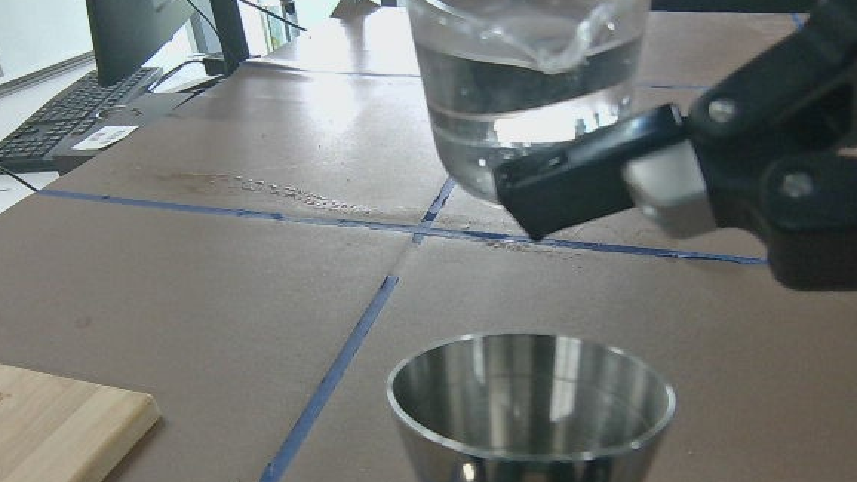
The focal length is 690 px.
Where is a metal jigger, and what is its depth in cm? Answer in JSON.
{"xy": [533, 433], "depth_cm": 19.7}
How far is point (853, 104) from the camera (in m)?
0.123
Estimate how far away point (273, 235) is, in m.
0.590
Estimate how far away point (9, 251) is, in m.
0.584
